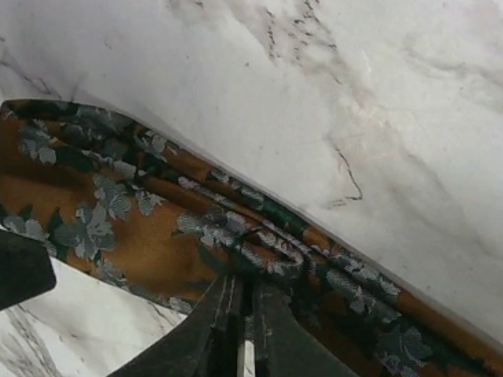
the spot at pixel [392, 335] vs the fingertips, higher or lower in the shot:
lower
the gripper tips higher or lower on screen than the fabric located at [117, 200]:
lower
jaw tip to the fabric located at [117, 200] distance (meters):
0.044
